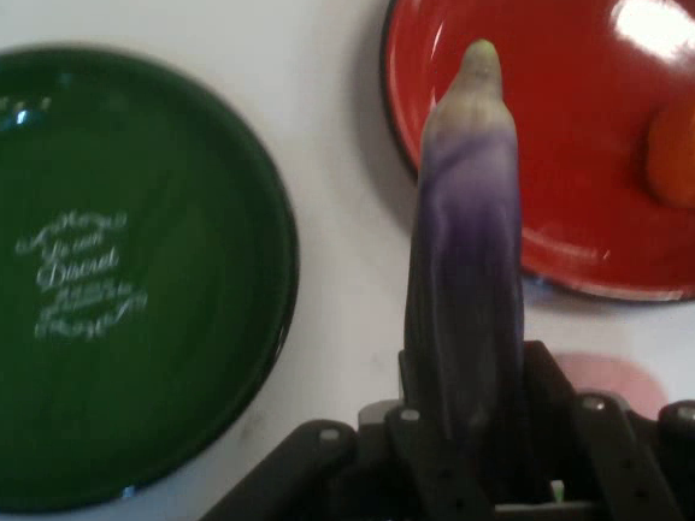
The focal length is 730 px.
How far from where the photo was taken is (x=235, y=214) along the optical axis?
0.363 metres

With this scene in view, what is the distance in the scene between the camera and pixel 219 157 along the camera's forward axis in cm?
36.5

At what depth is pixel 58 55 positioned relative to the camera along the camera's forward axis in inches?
14.26

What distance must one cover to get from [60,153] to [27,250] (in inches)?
2.04

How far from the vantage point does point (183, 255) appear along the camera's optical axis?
1.175 ft

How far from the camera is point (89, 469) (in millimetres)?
320

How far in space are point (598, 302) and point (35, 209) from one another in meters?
0.285

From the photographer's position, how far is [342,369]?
14.03 inches

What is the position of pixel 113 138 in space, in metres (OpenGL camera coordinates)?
(-0.118, 0.062, -0.369)

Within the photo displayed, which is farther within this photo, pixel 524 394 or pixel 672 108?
pixel 672 108

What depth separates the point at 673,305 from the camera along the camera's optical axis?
0.379m

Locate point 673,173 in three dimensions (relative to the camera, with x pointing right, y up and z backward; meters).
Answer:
(0.165, 0.044, -0.373)

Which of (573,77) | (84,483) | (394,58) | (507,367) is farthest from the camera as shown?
(573,77)

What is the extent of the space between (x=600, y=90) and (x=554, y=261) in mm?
107

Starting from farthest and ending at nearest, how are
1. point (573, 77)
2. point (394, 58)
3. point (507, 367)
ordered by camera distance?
point (573, 77) → point (394, 58) → point (507, 367)

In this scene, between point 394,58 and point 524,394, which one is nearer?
point 524,394

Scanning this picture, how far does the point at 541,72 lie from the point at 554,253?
10.3 centimetres

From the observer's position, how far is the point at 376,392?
13.98 inches

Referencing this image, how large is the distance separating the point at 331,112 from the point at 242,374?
14.9 cm

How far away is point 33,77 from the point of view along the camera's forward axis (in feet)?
1.194

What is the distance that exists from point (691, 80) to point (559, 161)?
3.62 inches

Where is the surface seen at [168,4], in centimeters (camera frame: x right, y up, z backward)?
(-9.7, 13.9, -39.6)

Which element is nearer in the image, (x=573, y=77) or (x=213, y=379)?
(x=213, y=379)
